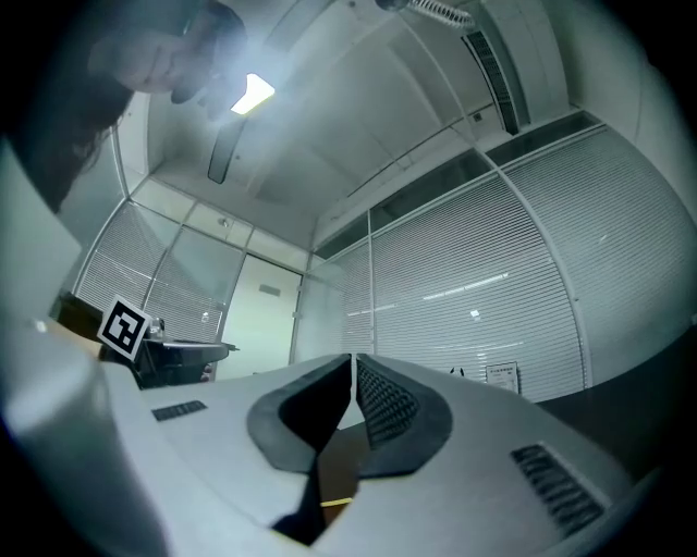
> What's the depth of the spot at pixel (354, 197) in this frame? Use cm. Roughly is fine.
234cm
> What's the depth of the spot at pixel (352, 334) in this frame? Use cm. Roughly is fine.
145cm
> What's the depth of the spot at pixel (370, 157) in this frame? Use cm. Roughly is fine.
197cm
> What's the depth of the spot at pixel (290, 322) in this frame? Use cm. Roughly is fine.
220cm
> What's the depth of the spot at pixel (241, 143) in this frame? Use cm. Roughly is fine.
160cm
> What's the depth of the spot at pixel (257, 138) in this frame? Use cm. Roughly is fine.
160cm
